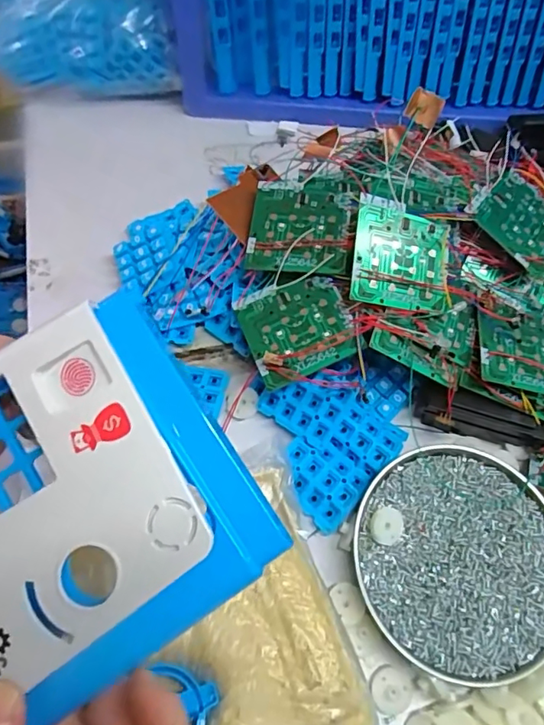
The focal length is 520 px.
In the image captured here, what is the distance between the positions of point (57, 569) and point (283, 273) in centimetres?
23.8

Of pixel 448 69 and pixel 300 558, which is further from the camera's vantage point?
pixel 448 69

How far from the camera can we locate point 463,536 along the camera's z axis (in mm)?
343

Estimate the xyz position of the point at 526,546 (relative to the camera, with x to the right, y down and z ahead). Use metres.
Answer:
(0.164, 0.118, 0.329)

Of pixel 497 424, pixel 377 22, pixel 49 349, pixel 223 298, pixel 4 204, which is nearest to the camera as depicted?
pixel 49 349

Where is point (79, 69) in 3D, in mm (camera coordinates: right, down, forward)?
(-190, -293, 529)

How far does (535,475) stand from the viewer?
0.35m

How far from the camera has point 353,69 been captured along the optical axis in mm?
524

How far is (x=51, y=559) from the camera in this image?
20.0 centimetres

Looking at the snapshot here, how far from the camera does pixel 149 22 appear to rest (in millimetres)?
508

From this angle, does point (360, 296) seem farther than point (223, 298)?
No

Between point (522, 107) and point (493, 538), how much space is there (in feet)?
1.57

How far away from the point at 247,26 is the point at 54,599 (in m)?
0.51

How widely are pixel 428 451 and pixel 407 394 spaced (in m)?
0.05

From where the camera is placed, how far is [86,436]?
20.4 centimetres

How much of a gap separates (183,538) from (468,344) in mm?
254

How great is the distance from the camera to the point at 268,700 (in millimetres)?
282

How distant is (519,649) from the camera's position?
30.0cm

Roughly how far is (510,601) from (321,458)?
0.14 meters

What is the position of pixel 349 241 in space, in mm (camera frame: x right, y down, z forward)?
(56, -87, 367)

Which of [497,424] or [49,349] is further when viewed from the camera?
[497,424]

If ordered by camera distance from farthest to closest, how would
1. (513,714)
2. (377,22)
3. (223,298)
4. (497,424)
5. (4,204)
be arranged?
(4,204), (377,22), (223,298), (497,424), (513,714)

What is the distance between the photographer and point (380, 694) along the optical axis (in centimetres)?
30.5
